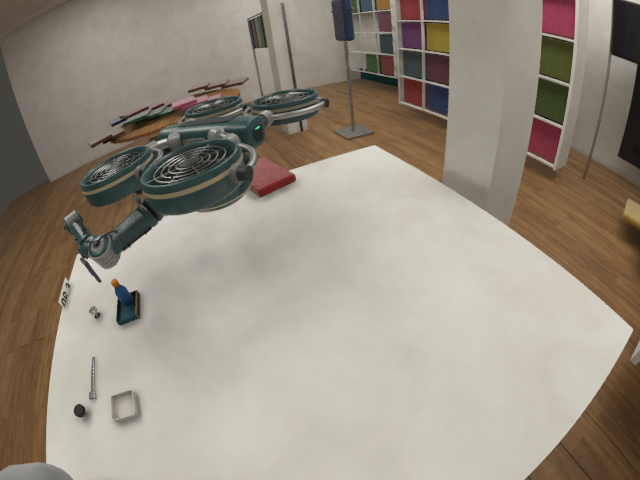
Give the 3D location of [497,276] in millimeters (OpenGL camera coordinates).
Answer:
(616, -127, -929)

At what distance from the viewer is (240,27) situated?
5.700 m

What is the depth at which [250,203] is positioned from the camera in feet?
4.847

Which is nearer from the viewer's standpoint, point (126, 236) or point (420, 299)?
point (126, 236)

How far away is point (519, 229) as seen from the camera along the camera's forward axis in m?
2.222

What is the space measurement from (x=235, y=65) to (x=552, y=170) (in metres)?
6.717

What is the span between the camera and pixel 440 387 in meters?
0.679

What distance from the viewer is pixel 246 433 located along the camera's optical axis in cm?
64.2

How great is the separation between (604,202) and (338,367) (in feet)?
11.858

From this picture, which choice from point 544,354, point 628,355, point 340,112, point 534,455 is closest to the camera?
point 534,455

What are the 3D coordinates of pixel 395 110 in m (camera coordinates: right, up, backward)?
(1.341, 2.300, -4.963)

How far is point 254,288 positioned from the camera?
103.3cm

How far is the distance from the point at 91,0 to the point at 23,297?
20.239 feet

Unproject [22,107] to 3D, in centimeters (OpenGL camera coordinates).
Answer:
(-685.3, 305.2, -410.6)

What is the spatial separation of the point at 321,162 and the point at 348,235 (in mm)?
706

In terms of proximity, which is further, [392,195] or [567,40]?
[567,40]

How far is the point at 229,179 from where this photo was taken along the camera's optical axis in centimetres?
57.9

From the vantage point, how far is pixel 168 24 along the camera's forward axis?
494.3 centimetres

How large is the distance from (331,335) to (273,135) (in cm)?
422.1

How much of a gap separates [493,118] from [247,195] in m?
1.248

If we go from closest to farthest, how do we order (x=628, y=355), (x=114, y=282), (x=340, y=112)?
1. (x=114, y=282)
2. (x=628, y=355)
3. (x=340, y=112)

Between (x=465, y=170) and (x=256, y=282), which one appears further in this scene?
(x=465, y=170)

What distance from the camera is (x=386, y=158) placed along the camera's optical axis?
5.565 feet
